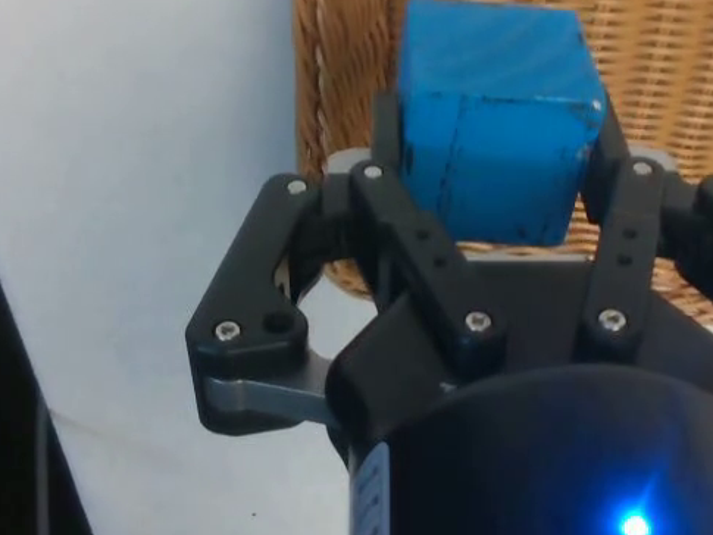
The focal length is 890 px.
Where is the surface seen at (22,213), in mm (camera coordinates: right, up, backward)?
(-173, 28, -467)

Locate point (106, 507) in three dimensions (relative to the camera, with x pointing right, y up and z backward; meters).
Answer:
(-0.173, -0.166, -0.629)

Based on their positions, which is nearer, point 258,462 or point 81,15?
point 81,15

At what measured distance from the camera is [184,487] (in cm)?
60.7

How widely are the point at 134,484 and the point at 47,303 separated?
0.163 m

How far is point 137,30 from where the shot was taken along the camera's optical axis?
15.58 inches

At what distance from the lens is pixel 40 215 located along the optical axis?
467mm

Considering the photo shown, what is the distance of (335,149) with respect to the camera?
13.99 inches

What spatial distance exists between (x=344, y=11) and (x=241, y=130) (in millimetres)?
110

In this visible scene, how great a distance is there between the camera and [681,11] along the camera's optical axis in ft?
1.170

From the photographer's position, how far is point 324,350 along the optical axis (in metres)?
0.508

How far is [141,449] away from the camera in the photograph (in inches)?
22.97

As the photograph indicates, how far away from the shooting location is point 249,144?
1.406ft

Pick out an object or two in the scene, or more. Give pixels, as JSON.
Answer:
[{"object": "cube", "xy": [496, 140]}]

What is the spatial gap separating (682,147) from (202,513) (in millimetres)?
407

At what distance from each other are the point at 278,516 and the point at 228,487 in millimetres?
44

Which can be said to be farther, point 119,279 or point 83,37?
point 119,279
